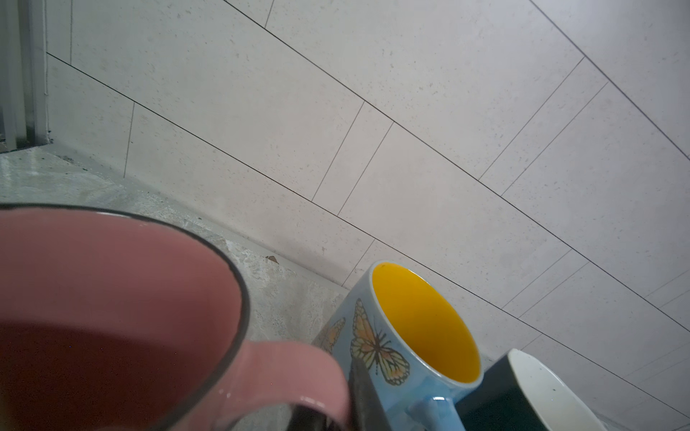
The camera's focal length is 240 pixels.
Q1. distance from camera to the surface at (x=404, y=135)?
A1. ~26.4 cm

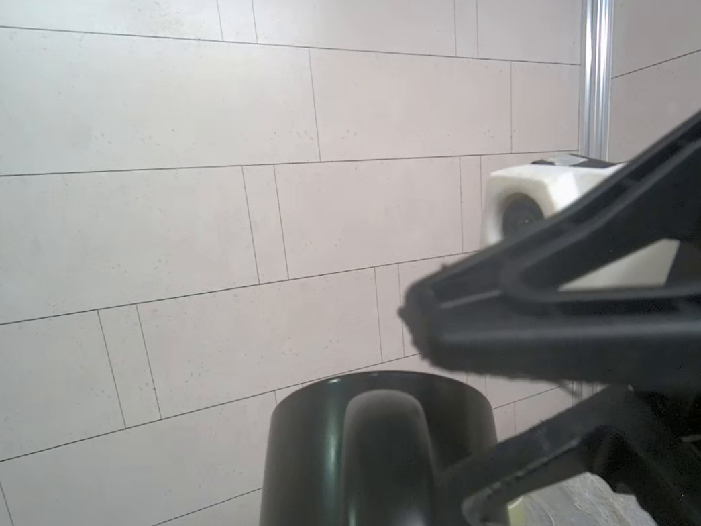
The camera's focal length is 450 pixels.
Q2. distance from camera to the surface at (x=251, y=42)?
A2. ~56.1 cm

